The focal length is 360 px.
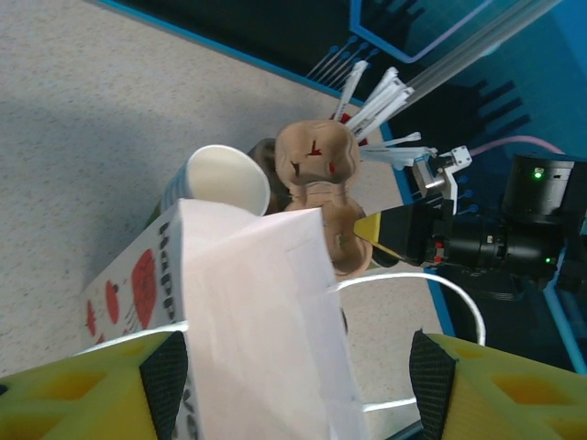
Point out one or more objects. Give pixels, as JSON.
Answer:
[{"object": "white paper bag", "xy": [267, 321]}]

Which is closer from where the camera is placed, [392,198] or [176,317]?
[176,317]

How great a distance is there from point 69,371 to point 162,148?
0.482 metres

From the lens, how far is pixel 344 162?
454 millimetres

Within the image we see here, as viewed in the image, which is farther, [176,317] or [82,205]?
[82,205]

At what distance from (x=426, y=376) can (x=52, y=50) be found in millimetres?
571

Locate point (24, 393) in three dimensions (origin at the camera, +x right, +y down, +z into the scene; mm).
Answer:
(-46, 30, 61)

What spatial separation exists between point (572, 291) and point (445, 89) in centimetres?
68.9

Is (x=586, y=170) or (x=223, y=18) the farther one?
(x=223, y=18)

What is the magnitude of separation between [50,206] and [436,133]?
0.829m

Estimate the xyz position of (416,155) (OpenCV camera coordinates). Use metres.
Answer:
(0.196, -0.102, 0.565)

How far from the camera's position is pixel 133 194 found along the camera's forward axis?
18.04 inches

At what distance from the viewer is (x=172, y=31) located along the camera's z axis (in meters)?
0.611

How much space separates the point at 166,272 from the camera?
202 millimetres

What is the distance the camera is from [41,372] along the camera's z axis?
67 millimetres

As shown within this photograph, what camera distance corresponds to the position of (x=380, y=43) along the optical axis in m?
0.774

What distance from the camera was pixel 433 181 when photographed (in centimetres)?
39.7

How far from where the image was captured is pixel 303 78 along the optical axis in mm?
816
